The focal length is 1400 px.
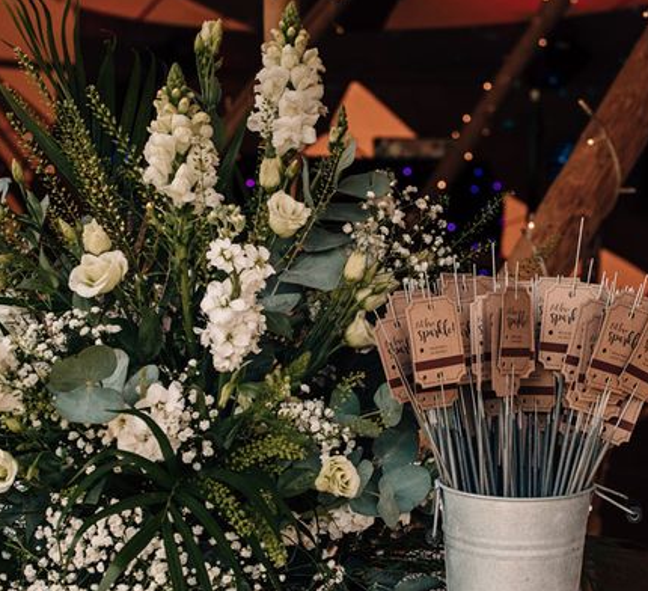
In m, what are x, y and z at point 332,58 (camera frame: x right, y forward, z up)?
(0.05, 9.36, 1.57)

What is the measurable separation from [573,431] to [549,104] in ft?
28.5

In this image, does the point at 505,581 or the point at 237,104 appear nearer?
the point at 505,581

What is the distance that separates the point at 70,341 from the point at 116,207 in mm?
176

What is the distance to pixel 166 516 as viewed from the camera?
53.9 inches

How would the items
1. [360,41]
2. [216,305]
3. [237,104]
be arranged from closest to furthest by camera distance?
[216,305], [237,104], [360,41]

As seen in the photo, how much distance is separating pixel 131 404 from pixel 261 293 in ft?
0.68

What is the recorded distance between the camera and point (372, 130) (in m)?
9.90

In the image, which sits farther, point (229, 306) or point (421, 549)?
point (421, 549)

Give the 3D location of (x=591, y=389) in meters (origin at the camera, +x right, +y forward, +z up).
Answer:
(0.26, 1.39, -0.09)

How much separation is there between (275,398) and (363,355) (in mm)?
241

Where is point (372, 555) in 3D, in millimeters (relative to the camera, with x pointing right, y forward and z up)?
(58, 1637, -305)

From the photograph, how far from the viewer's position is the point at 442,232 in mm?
1726

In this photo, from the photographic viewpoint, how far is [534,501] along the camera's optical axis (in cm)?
138

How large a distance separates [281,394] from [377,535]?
319 millimetres

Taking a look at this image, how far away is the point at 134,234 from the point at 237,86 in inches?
314

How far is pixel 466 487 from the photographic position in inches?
57.0

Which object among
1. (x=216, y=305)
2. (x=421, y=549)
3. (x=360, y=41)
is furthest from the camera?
(x=360, y=41)

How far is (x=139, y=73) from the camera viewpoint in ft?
5.73

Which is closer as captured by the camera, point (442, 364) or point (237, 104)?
point (442, 364)

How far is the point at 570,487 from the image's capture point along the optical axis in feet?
4.68

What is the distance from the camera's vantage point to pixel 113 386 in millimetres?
1408

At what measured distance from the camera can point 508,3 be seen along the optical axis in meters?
8.30
